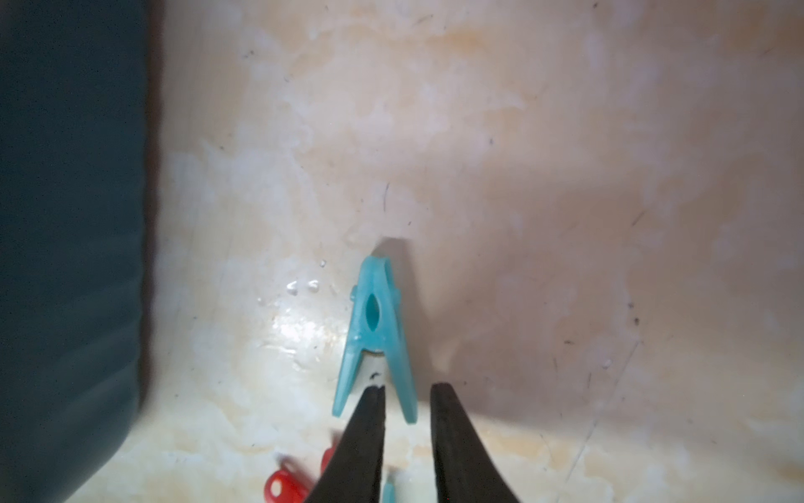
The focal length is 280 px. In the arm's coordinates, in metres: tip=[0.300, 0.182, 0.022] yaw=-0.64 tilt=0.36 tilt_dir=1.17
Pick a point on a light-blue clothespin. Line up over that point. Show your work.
Light-blue clothespin: pixel (377, 332)
Where the gripper would land: (417, 400)
Error right in the image ≈ -0.014 m
Error up in the image ≈ 0.025 m
Image right, in the arm's axes = (cos(yaw), sin(yaw)) = (cos(-0.64), sin(-0.64)) = (0.802, -0.597)
Image up, in the arm's axes = (-sin(yaw), cos(yaw)) = (0.597, 0.802)
Move = error right × image right + error up × image up = -0.014 × (0.802, -0.597) + 0.025 × (0.597, 0.802) = (0.004, 0.028) m
New position = tip + move = (0.300, 0.182) + (0.004, 0.028) = (0.304, 0.210) m
Distance to move = √(0.004² + 0.028²) = 0.028 m
Already lined up (within 0.02 m)? 0.028 ≥ 0.02, so no
